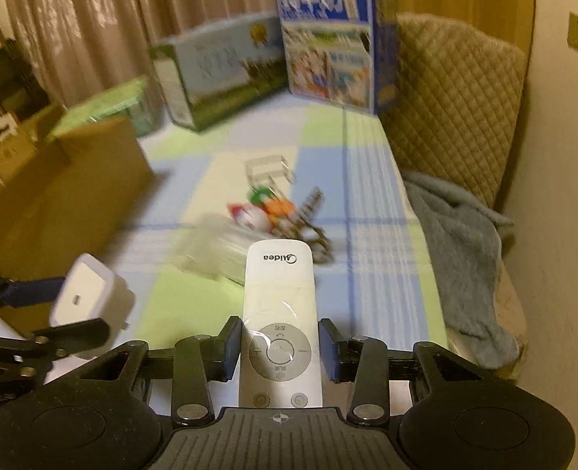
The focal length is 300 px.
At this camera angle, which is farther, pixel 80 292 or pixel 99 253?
pixel 99 253

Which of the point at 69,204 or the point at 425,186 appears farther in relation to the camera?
the point at 425,186

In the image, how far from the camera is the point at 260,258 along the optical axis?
0.538 feet

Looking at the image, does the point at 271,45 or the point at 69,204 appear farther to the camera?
the point at 271,45

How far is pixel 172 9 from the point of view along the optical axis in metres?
1.093

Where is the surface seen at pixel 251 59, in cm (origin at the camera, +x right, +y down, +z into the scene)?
(-7.7, -37.8, 56.5)

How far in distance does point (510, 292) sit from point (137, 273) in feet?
2.578

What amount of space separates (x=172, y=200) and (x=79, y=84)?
5.539 ft

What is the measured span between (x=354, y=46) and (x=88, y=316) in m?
0.559

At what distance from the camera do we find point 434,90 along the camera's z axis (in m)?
0.574

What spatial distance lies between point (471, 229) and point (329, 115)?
0.406m

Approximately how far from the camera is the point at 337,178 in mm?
420

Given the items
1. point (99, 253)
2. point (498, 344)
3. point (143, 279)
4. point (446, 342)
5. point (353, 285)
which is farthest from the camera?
point (498, 344)

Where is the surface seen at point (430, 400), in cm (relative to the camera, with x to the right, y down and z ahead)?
(3.3, 3.7, 5.6)

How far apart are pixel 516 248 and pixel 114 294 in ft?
3.126

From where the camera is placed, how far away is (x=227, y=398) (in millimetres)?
223

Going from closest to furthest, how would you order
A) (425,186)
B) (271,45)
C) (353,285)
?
(353,285)
(271,45)
(425,186)

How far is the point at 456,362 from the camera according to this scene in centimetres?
7.4

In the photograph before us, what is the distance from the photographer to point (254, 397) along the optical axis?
11.6 cm

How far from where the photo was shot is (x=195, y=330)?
11.02 inches

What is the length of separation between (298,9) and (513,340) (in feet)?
2.595

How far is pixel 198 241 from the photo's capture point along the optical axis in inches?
14.38

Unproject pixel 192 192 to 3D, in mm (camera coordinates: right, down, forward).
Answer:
(-145, -65, 438)
